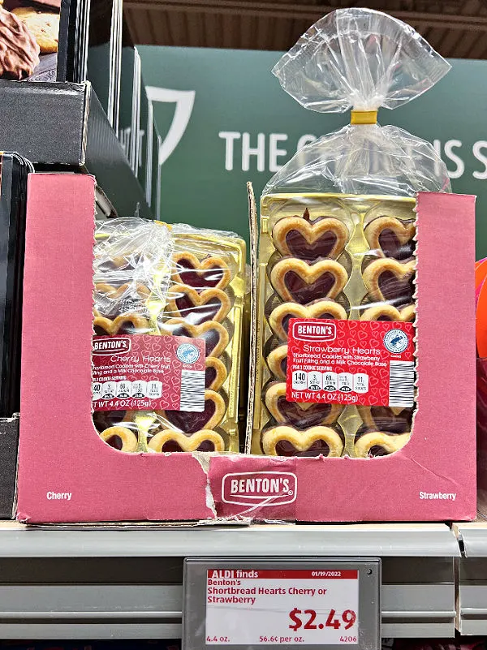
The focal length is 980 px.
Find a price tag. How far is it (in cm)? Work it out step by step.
Position in the image: (282, 606)
Edge pixels: (206, 606), (357, 606)
Apparent size = 357 - 206 = 151 px
Actual size ≈ 6.8 cm
Distance = focal length × actual size / apparent size = 980 × 6.8 / 151 = 44.1 cm
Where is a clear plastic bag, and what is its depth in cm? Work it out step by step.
Position in the image: (342, 222)
Edge pixels: (313, 453), (372, 11)
Apparent size = √((372 - 313)² + (453 - 11)²) = 446 px
Actual size ≈ 22.3 cm
Distance = focal length × actual size / apparent size = 980 × 22.3 / 446 = 49.0 cm
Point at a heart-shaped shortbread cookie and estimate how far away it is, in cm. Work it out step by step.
Position in the image: (301, 442)
Edge pixels: (260, 441), (342, 443)
Apparent size = √((342 - 260)² + (443 - 441)²) = 82 px
Actual size ≈ 3.9 cm
Distance = focal length × actual size / apparent size = 980 × 3.9 / 82 = 46.6 cm
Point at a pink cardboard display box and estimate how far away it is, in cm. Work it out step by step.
Position in the image: (234, 479)
Edge pixels: (23, 385), (475, 414)
Apparent size = √((475 - 23)² + (414 - 385)²) = 453 px
Actual size ≈ 20.8 cm
Distance = focal length × actual size / apparent size = 980 × 20.8 / 453 = 45.0 cm
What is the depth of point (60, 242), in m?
0.455
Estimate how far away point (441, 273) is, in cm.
46.6
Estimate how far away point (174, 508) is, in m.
0.447
